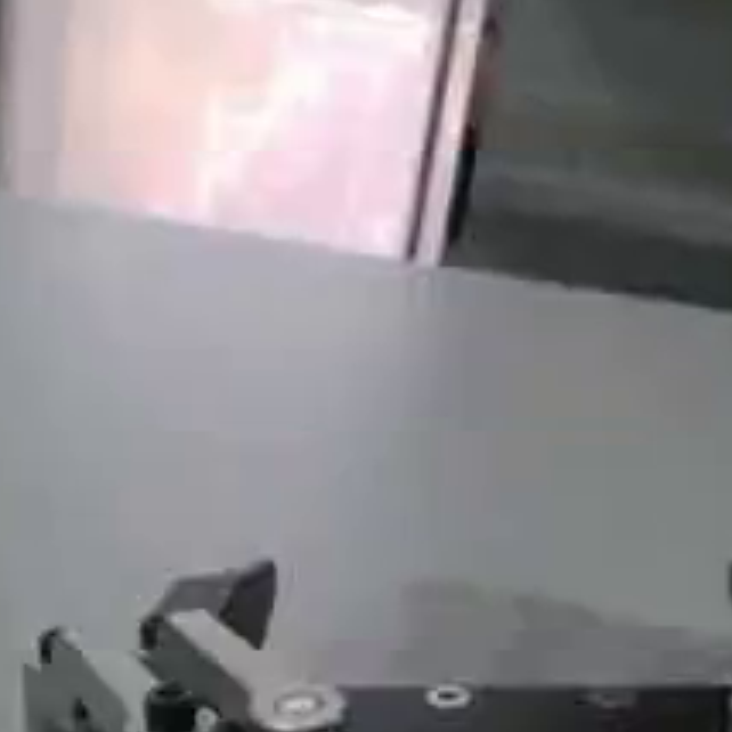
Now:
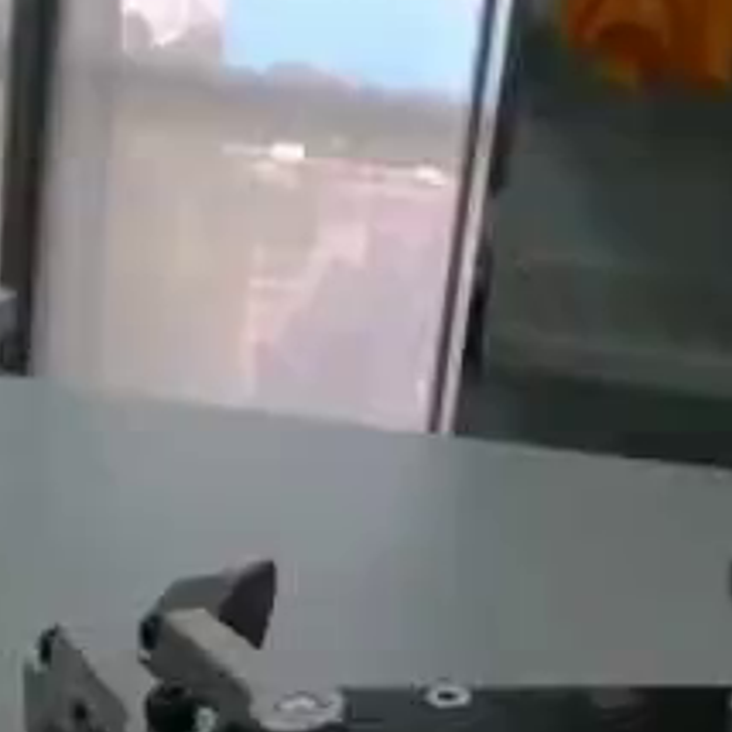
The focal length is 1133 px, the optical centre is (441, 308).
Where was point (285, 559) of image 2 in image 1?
[294, 391]
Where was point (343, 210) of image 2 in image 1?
[312, 39]
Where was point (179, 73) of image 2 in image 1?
out of view
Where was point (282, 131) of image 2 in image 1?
out of view
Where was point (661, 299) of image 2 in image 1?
[651, 142]
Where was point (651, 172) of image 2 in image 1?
[646, 9]
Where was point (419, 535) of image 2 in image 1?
[433, 371]
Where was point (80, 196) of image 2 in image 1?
[40, 10]
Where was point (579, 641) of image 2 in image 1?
[612, 486]
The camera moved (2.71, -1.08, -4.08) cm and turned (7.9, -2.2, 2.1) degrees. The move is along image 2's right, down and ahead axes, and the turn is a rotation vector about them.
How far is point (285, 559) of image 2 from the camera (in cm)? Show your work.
Match in image 1: (294, 391)
Lens distortion: small
Without the rotation = (294, 391) rotated by (-7.9, 2.2, -2.1) degrees = (342, 555)
Disparity in x = 342 - 285 = 57 px
Pixels from centre = 342 - 441 = -99 px
Depth = (focal length * move right - pixels from centre * move ahead) / disparity = (1133 * 2.71 - (-99) * (-4.08)) / 57 = (3070.43 - 403.92) / 57 = 2666.51 / 57 = 46.8 cm
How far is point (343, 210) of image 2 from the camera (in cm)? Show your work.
Match in image 1: (312, 39)
Lens distortion: small
Without the rotation = (312, 39) rotated by (-7.9, 2.2, -2.1) degrees = (352, 204)
Disparity in x = 352 - 343 = 9 px, too small to triangulate
Depth by eye ~ 177.2 cm
